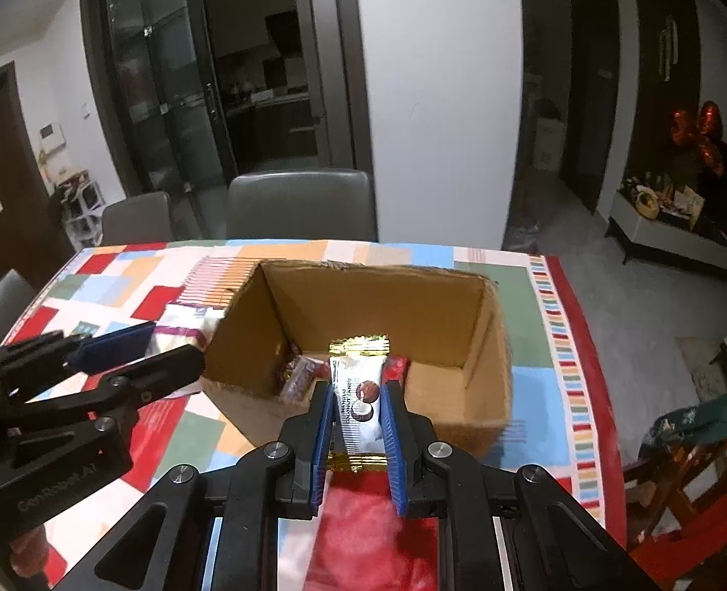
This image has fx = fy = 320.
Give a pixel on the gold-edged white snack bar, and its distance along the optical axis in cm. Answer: (358, 403), 12 cm
